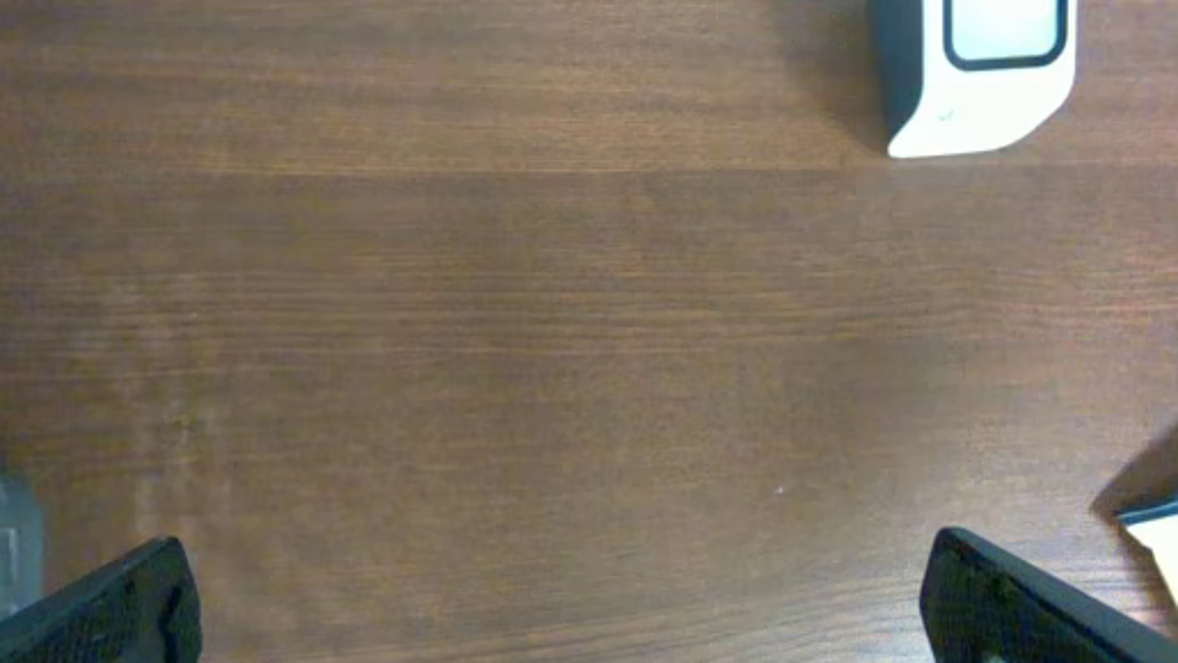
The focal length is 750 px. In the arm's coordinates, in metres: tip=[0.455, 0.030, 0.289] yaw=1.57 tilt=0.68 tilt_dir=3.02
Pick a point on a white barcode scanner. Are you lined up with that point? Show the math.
White barcode scanner: pixel (984, 17)
Where the gripper would land if it went straight down: (505, 502)
Error right in the picture ≈ 0.244 m
Error up in the picture ≈ 0.255 m
Picture right, in the arm's axes = (cos(yaw), sin(yaw)) = (cos(1.57), sin(1.57)) = (0.001, 1.000)
Picture up, in the arm's axes = (-sin(yaw), cos(yaw)) = (-1.000, 0.001)
Move = error right × picture right + error up × picture up = 0.244 × (0.001, 1.000) + 0.255 × (-1.000, 0.001) = (-0.255, 0.244) m
New position = tip + move = (0.455, 0.030) + (-0.255, 0.244) = (0.200, 0.274) m
Length of the move = √((-0.255)² + 0.244²) = 0.353 m
Lined up (within 0.02 m)? 0.353 ≥ 0.02, so no
